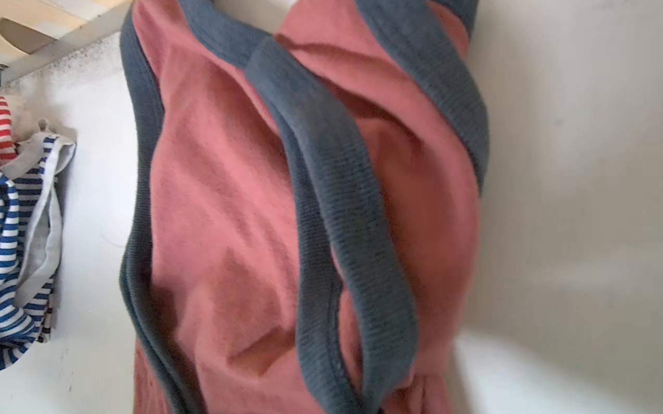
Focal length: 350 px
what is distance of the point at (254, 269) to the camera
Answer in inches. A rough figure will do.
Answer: 6
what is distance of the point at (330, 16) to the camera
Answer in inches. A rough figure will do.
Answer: 5
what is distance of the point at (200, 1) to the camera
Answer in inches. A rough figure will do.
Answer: 7
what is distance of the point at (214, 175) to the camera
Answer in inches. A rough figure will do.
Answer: 6
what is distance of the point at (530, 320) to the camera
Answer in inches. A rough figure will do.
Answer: 4
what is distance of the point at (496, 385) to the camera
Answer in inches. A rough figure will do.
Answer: 4
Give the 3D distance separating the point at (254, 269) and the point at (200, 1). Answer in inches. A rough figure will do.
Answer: 4
